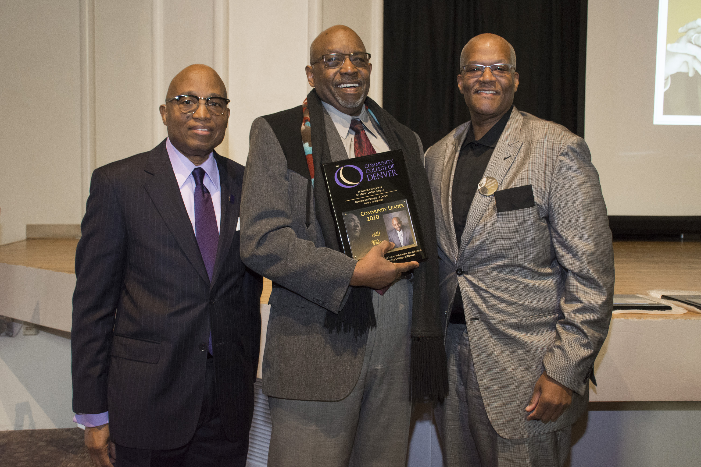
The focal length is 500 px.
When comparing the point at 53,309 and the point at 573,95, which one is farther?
the point at 573,95

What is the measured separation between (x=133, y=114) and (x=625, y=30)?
443 cm

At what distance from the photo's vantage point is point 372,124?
1.60 metres

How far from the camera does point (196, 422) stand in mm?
1398

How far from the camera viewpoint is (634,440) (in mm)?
2311

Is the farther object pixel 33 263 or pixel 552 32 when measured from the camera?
pixel 552 32

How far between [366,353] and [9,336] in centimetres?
337

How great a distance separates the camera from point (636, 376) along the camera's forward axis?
1.94 meters

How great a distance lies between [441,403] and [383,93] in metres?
3.62

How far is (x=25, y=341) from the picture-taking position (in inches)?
142

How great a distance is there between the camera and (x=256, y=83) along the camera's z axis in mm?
3824

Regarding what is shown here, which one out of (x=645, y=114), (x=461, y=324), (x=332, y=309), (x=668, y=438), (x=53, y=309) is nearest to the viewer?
(x=332, y=309)

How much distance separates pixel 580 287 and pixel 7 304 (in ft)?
10.7

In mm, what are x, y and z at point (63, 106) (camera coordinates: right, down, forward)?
(-2528, -1122, 4359)

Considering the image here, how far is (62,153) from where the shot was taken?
4.42 meters

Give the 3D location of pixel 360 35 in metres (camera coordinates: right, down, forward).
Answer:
(0.09, -1.75, 4.39)

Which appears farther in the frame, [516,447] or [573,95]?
[573,95]

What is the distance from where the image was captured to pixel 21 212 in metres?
4.43

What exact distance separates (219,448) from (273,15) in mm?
3254

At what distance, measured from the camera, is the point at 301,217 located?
4.49 feet

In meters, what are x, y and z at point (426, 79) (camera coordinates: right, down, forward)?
(0.73, -1.48, 4.75)

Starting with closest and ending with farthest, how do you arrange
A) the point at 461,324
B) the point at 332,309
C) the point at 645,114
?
the point at 332,309 → the point at 461,324 → the point at 645,114

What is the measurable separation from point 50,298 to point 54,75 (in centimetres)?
250
